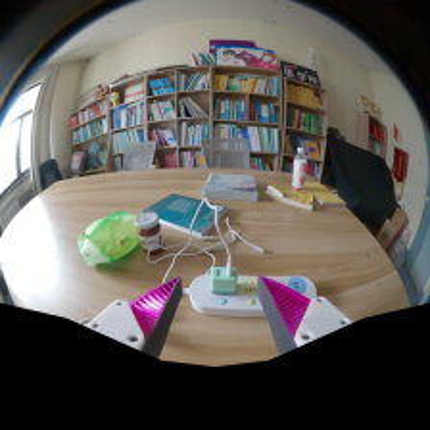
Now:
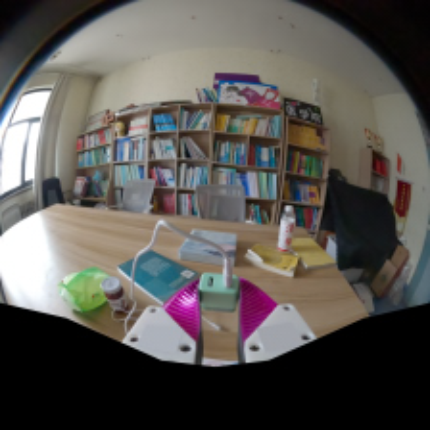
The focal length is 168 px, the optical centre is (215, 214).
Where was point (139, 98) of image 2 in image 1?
[132, 69]
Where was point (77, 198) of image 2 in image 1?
[76, 174]
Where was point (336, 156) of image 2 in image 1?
[334, 116]
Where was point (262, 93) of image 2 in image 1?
[259, 56]
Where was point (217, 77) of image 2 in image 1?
[213, 43]
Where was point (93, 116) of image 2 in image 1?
[84, 93]
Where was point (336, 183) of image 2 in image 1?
[335, 140]
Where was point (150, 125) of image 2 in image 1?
[147, 90]
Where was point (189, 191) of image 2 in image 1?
[190, 148]
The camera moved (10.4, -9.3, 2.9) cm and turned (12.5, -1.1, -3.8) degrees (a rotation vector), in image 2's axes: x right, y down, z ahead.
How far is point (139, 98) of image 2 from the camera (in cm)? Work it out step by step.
Same point in image 1: (132, 69)
Lens distortion: too large to triangulate
Depth by eye ≈ 190.2 cm
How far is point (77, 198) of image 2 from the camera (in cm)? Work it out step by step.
Same point in image 1: (76, 174)
Lens distortion: too large to triangulate
Depth by eye ≈ 200.5 cm
